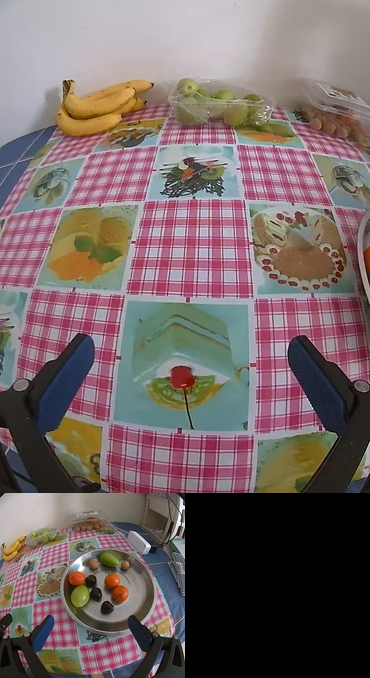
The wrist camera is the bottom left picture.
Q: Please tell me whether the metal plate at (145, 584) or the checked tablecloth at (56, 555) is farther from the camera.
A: The checked tablecloth, I'd say.
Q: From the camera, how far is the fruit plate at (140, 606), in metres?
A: Around 0.180 m.
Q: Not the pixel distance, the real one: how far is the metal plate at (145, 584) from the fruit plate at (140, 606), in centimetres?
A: Approximately 6.4 cm.
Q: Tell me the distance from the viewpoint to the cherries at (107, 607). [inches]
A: Its depth is about 6.8 in.
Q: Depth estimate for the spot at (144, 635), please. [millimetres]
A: 60 mm or so.
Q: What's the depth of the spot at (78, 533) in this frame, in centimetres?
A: Looks like 36.5 cm.
